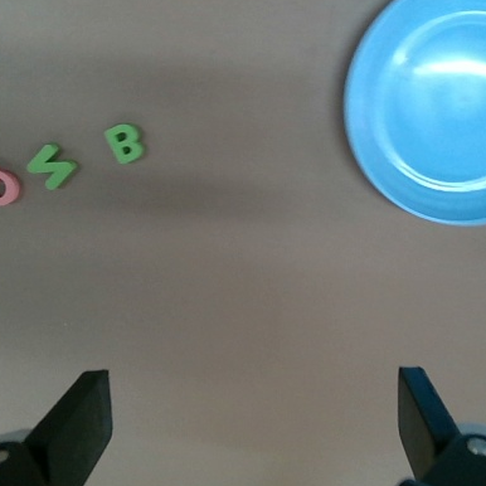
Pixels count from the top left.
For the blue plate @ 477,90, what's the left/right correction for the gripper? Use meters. 0.167 metres right.
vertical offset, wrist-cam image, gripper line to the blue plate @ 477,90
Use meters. 0.121 metres up.
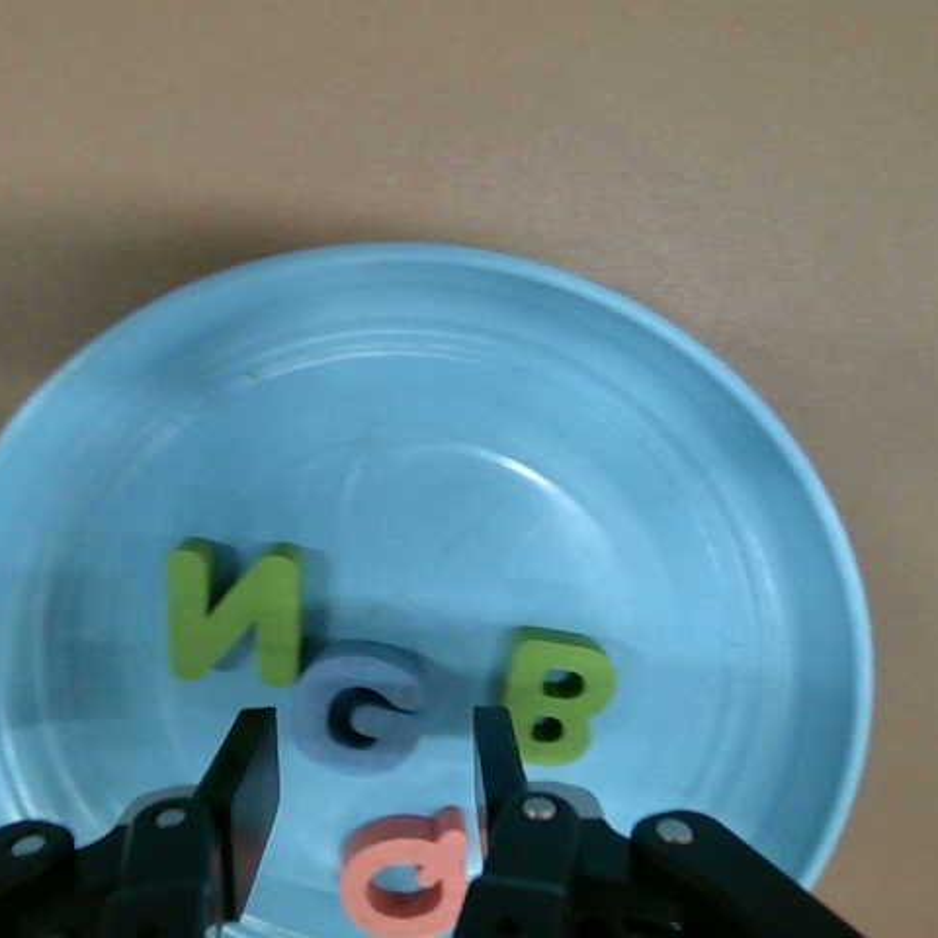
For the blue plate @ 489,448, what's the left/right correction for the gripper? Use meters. 0.025 metres right.
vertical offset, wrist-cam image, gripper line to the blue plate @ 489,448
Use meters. 0.065 metres up.
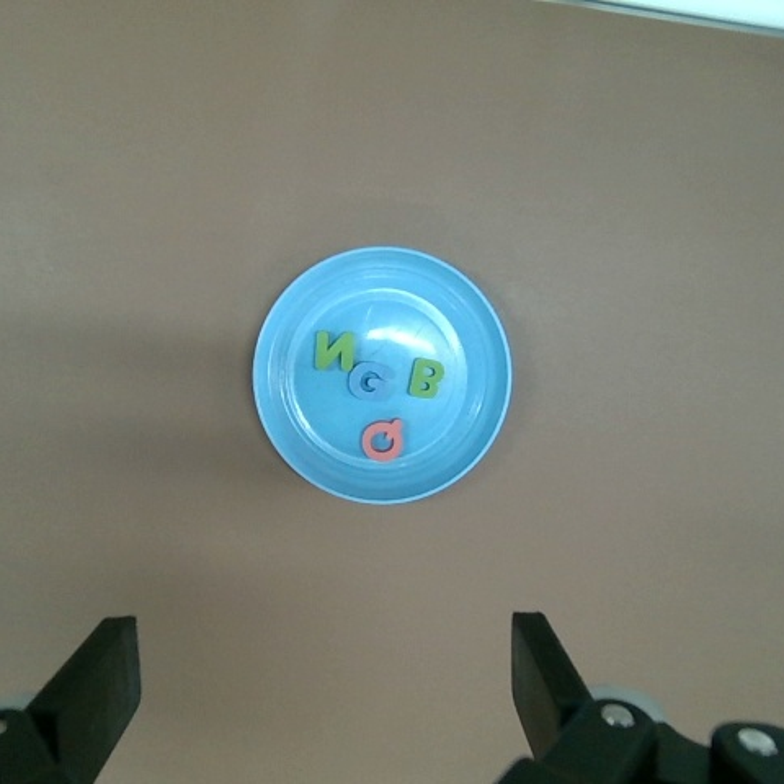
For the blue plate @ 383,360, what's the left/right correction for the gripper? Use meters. 0.027 metres right.
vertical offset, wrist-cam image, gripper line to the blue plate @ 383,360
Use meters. 0.047 metres up.
